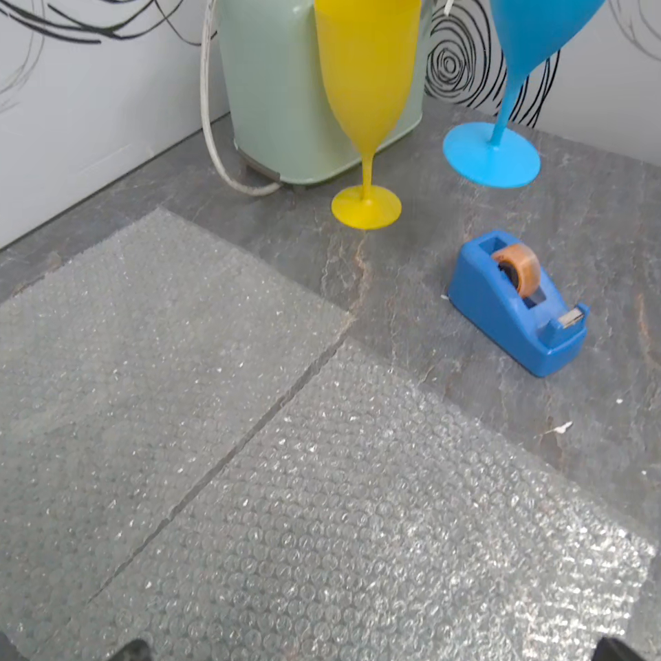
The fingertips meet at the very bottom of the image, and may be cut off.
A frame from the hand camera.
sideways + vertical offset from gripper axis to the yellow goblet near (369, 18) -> 0.2 centimeters left and 17.5 centimeters up
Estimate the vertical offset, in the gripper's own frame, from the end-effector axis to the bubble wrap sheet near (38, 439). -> 8.4 centimeters down
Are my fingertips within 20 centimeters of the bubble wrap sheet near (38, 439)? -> No
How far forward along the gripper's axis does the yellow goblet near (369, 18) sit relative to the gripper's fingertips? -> 41.2 centimeters
